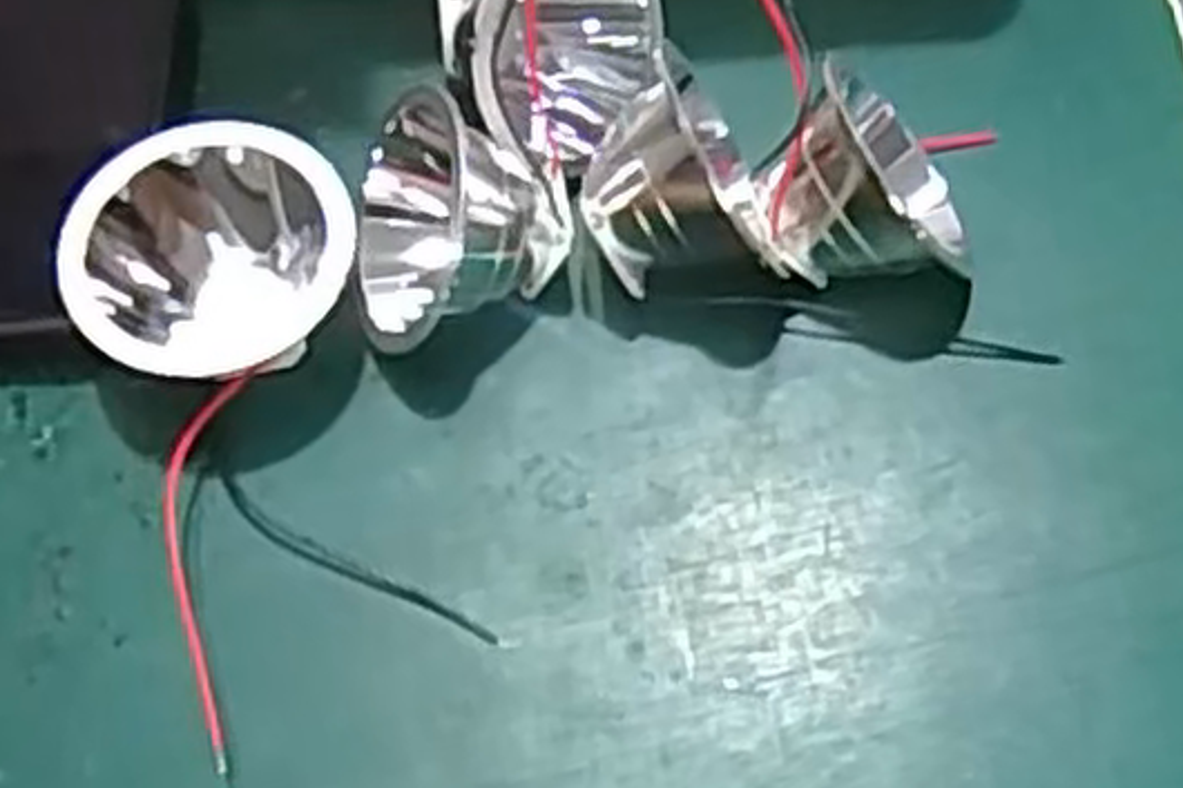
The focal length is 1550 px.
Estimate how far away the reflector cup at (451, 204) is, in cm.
26.1
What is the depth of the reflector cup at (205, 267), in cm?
26.0
